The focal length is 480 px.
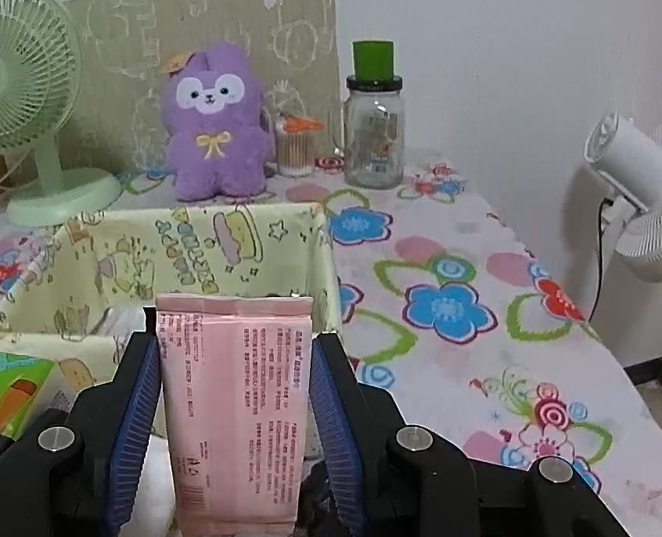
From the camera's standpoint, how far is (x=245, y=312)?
11.7 cm

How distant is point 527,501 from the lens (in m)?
0.074

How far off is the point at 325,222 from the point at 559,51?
0.632m

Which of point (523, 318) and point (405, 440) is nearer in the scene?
point (405, 440)

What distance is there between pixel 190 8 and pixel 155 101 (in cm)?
15.0

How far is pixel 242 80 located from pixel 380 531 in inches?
23.91

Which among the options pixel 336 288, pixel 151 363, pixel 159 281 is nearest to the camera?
pixel 151 363

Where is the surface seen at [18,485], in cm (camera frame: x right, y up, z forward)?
(-4.6, -3.6, 5.8)

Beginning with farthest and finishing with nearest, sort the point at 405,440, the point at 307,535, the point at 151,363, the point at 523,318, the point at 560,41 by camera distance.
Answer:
1. the point at 560,41
2. the point at 523,318
3. the point at 307,535
4. the point at 151,363
5. the point at 405,440

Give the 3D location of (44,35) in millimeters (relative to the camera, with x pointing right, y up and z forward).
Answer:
(-296, 247, 400)

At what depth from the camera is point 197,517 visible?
5.16 inches

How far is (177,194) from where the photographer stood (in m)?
0.588

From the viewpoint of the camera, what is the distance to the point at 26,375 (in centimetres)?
11.5

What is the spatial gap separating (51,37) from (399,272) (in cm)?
43.5

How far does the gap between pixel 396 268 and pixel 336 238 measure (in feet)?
0.269

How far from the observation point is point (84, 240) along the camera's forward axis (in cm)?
33.1

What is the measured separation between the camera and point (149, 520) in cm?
19.6

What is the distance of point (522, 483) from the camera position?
0.079 meters

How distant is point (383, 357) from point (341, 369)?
0.820 ft

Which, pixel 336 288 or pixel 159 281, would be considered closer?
pixel 336 288

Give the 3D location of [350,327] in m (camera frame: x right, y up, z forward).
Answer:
(0.016, -0.047, 0.380)

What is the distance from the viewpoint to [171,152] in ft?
1.896
